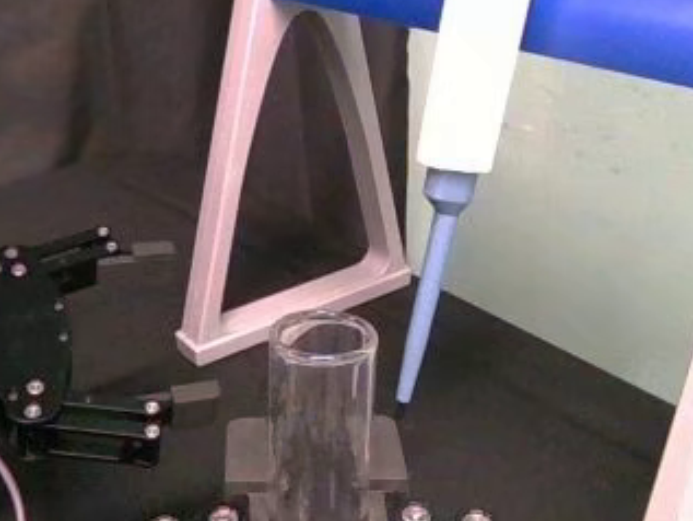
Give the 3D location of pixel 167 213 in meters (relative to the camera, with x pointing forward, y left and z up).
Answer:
(0.683, 0.145, 0.038)

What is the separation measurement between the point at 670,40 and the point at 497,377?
0.857 feet

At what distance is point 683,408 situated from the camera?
11.29 inches

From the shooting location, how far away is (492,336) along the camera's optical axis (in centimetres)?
54.2

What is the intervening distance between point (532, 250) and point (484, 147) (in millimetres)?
608

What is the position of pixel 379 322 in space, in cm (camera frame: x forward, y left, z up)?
(55.7, -1.9, -3.8)

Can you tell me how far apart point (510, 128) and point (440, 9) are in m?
0.529

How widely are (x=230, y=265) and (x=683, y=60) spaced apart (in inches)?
15.23

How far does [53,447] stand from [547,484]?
0.784 feet

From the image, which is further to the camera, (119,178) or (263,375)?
(119,178)

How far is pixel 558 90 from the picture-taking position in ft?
2.672

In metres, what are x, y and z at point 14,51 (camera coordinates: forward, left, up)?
(0.701, 0.285, 0.179)

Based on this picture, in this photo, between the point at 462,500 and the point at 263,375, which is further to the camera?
the point at 263,375

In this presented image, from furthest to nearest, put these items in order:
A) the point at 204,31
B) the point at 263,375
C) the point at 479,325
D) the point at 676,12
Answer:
1. the point at 204,31
2. the point at 479,325
3. the point at 263,375
4. the point at 676,12

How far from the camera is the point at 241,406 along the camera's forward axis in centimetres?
47.7

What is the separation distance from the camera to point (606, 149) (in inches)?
31.55

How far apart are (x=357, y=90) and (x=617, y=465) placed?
241 millimetres

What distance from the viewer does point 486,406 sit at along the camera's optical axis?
0.485 metres

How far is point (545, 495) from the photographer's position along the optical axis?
1.411 feet

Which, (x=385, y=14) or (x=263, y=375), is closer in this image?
(x=385, y=14)

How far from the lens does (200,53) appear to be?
0.794 metres

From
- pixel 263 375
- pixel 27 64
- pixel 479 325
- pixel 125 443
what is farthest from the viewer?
pixel 27 64

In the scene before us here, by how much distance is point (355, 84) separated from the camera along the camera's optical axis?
50.2cm
